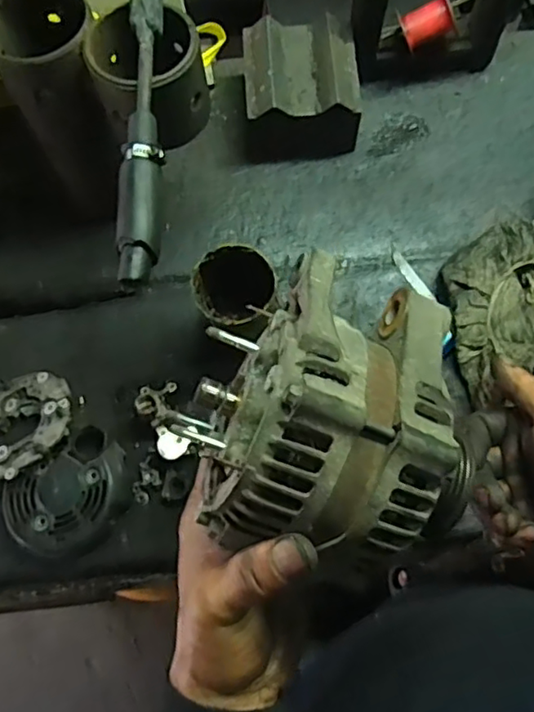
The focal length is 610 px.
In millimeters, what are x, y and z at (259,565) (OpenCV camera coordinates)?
(-3, 91, 270)

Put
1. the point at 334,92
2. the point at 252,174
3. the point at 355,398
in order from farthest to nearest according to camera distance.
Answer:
the point at 252,174, the point at 334,92, the point at 355,398

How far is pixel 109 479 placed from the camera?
0.580m

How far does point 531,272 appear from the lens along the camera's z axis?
0.615 m

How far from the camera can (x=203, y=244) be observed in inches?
26.07

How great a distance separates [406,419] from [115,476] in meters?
0.390

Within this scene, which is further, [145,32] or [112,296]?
[112,296]

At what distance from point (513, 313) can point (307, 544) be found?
414 mm

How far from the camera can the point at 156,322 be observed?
2.129 feet

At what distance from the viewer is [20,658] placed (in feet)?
4.490

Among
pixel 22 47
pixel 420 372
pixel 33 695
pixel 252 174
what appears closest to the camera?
pixel 420 372

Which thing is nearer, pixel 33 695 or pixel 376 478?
pixel 376 478

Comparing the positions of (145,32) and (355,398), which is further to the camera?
(145,32)

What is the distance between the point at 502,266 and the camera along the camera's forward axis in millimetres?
605

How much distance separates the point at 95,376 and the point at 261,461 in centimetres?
41.9

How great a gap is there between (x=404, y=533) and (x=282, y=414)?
0.078m

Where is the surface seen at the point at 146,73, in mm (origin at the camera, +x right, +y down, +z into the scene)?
(-89, -209, 444)

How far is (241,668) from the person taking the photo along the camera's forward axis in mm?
295

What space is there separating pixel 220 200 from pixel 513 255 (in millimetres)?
320

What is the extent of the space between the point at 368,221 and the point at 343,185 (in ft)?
0.177

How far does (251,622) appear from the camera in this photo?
29.3 cm

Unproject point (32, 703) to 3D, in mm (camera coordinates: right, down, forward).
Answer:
(-499, 737, 1351)

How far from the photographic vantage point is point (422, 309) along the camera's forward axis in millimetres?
299
